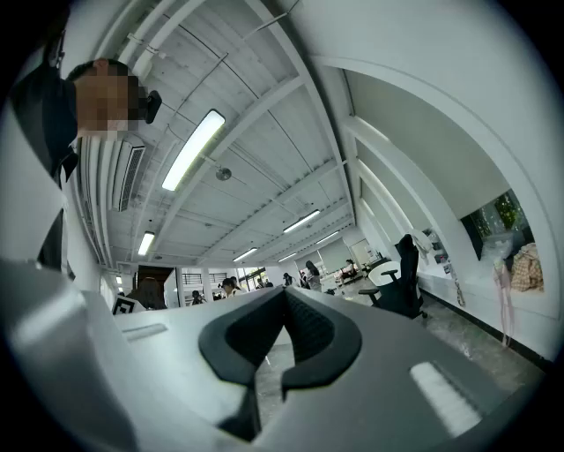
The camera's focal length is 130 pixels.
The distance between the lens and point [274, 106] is 4 ft.
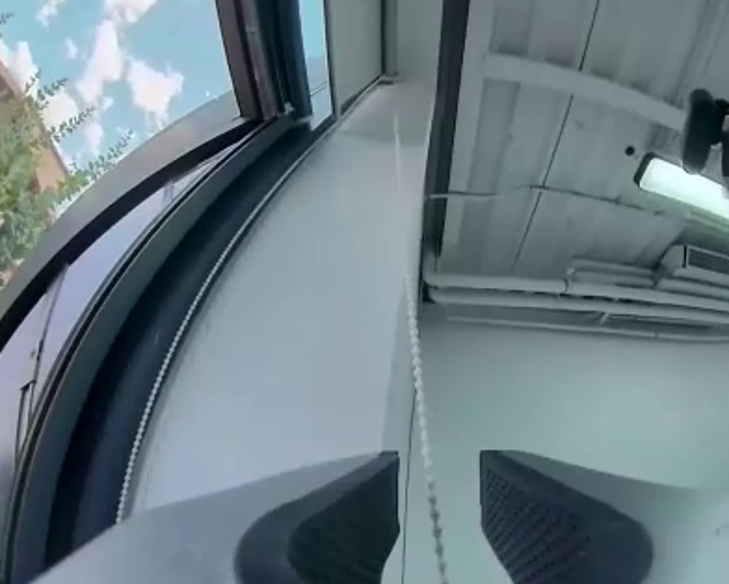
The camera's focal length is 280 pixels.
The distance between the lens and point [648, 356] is 5 ft.
